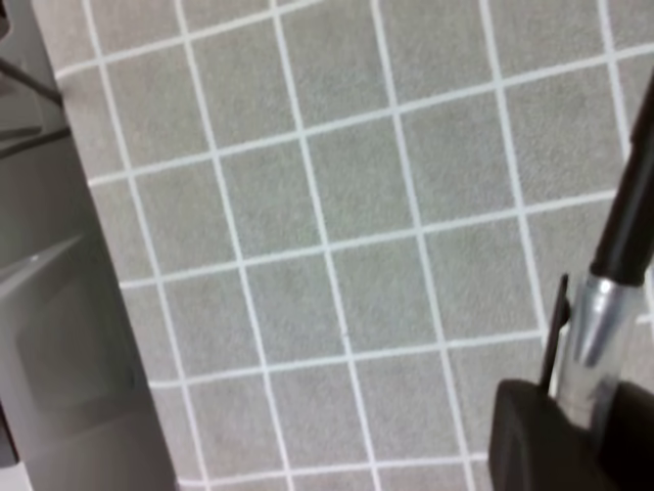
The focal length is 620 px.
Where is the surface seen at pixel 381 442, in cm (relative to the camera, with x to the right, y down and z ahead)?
(2.8, 7.7, 26.8)

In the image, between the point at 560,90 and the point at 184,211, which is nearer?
the point at 560,90

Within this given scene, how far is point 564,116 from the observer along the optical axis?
0.749 ft

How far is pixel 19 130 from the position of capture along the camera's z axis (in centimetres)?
45.1

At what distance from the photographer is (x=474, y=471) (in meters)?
0.26

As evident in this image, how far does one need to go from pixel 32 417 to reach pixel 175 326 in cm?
11.9

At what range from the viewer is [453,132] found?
0.24 metres

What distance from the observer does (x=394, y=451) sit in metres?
0.27

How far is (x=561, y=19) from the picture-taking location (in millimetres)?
222

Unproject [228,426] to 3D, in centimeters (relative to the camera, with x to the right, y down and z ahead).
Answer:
(-4.0, 7.4, 28.5)

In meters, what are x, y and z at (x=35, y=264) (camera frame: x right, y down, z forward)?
(-0.186, 0.000, 0.415)

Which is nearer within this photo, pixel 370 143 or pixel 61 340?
pixel 370 143

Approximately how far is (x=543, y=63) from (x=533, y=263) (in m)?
0.07

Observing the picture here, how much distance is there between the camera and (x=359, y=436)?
270 mm

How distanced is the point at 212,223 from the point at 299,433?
3.96 inches

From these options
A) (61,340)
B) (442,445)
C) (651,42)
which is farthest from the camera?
(61,340)

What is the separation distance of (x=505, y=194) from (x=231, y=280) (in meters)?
0.12

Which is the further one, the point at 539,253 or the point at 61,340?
the point at 61,340

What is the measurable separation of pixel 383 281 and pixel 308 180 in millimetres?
52

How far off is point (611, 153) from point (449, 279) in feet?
0.24

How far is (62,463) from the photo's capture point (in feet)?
1.24

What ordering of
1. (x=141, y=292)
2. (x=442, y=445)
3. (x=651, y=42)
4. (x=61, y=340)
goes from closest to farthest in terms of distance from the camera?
(x=651, y=42)
(x=442, y=445)
(x=141, y=292)
(x=61, y=340)

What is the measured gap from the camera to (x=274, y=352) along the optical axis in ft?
0.90
